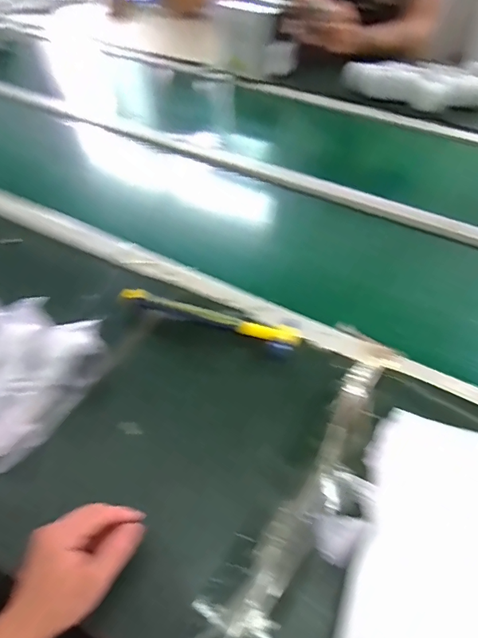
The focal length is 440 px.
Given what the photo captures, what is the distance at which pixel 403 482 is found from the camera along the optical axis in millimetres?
409

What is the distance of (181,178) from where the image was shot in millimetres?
2023

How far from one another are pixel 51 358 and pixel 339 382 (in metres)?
0.346

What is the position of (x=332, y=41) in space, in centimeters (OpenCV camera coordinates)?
(25.0, -71.7, 123.0)

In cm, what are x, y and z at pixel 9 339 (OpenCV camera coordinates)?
(-27.8, 2.8, 54.5)

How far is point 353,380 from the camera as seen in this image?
0.541 m

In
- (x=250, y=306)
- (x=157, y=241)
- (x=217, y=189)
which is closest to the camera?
(x=250, y=306)

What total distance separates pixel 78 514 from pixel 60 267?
0.441 metres

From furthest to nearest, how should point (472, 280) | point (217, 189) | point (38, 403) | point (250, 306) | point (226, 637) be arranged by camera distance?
point (217, 189)
point (472, 280)
point (250, 306)
point (38, 403)
point (226, 637)

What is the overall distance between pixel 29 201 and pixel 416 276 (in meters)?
1.105

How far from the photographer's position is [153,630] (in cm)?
39.1

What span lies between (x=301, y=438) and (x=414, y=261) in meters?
0.806

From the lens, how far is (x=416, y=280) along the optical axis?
45.44 inches

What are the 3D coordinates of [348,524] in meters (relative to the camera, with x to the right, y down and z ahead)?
(0.106, 0.198, 0.396)

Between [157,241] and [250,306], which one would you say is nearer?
[250,306]

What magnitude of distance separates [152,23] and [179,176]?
21.52 inches

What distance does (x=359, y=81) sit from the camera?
3.637ft

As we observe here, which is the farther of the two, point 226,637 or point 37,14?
point 37,14

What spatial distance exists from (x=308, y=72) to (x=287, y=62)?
0.071 m

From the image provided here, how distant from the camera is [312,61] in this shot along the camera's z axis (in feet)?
3.806

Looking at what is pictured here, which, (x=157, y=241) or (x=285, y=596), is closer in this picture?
(x=285, y=596)

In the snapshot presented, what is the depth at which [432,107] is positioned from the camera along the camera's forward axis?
3.440 feet

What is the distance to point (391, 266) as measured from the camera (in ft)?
3.870
